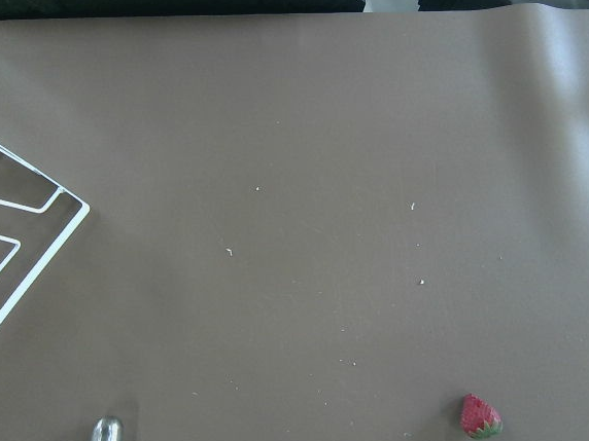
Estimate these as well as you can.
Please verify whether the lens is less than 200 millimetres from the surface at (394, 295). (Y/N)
N
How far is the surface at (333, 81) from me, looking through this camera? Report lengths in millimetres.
That's 467 millimetres.
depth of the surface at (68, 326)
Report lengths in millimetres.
The camera is 409 millimetres from the surface at (68, 326).
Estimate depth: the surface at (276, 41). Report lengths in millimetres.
The depth is 470 millimetres.
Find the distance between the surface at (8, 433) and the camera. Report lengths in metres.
That's 0.391 metres.
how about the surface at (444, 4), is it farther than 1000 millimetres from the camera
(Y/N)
N
